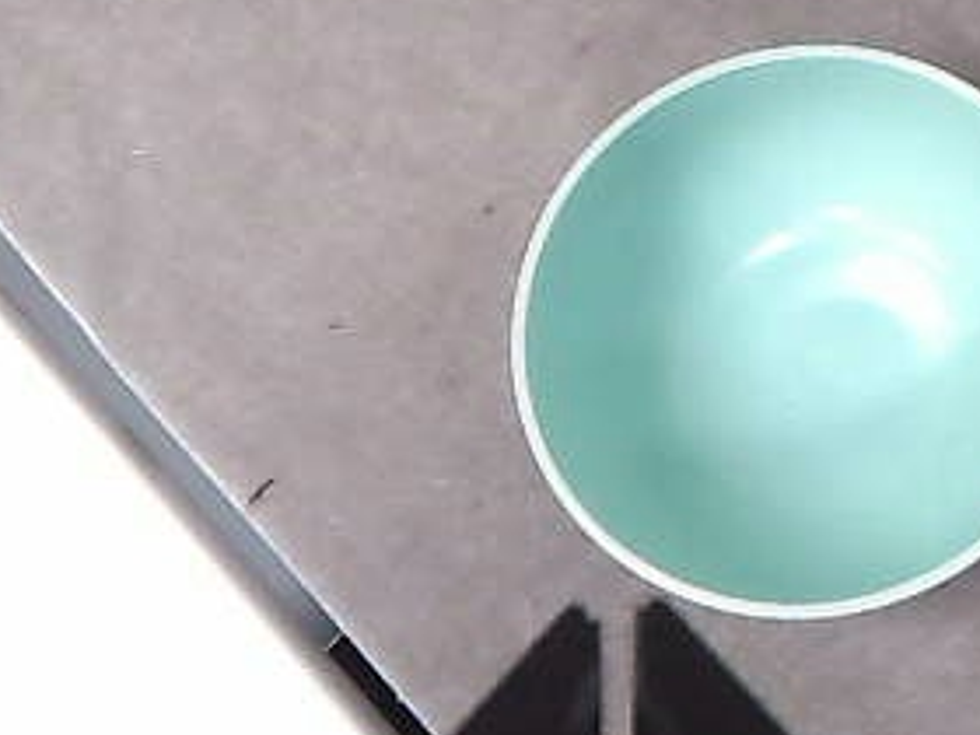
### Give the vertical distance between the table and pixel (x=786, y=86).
It's 4.6cm up.

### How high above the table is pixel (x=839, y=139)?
Its height is 2.7cm.

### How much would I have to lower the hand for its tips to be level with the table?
The drop is 23.5cm.

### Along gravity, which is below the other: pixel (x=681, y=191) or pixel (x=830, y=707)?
Pixel (x=830, y=707) is lower.

